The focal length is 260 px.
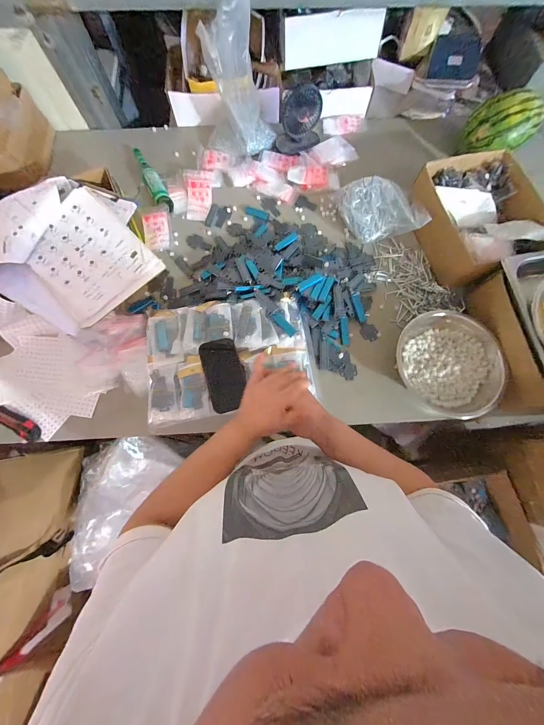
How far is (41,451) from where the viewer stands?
0.781 m

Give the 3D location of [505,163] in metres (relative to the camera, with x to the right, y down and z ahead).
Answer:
(0.630, -0.538, 0.707)

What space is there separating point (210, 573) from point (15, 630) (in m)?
0.967

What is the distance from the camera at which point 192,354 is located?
1.985 feet

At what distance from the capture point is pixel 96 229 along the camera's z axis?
624 millimetres

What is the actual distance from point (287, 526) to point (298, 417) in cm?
16.6

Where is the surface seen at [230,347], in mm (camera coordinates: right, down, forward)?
(-93, -34, 589)

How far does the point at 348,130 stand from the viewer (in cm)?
88.6

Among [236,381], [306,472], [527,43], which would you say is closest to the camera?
[306,472]

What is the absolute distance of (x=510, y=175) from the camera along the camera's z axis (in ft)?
2.319

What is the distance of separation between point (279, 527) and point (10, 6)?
1.241 meters

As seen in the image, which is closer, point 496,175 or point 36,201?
point 36,201

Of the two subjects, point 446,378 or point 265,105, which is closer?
point 446,378

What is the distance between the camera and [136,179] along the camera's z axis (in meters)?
0.786

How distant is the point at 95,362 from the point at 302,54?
1.086 metres

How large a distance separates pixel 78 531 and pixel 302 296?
3.084 feet

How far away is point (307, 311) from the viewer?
66.3 cm

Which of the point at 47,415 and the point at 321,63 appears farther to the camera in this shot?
the point at 321,63

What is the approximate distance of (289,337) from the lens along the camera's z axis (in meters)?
0.608

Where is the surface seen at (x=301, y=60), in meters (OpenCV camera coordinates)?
(0.089, -0.923, 0.800)

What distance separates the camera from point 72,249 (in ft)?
2.014

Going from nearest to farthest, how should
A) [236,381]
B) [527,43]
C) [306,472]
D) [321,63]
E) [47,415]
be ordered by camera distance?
[306,472] < [236,381] < [47,415] < [321,63] < [527,43]

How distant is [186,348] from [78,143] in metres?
0.817
